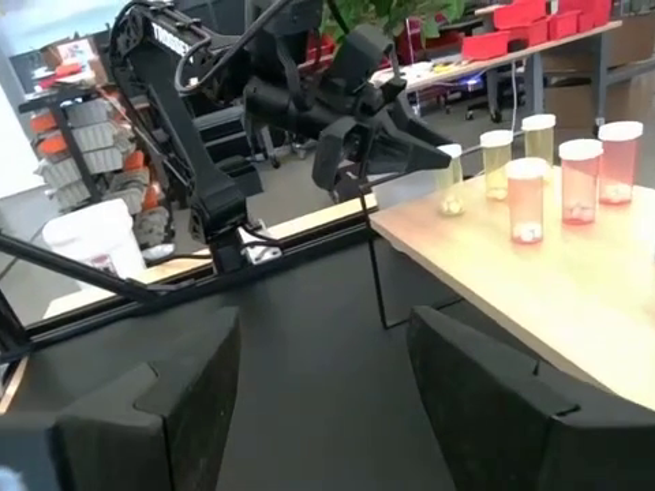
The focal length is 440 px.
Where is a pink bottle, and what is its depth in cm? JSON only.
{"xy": [620, 134], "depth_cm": 33.6}
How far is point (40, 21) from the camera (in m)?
4.294
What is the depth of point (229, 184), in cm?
68.6
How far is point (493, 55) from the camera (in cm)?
262.2
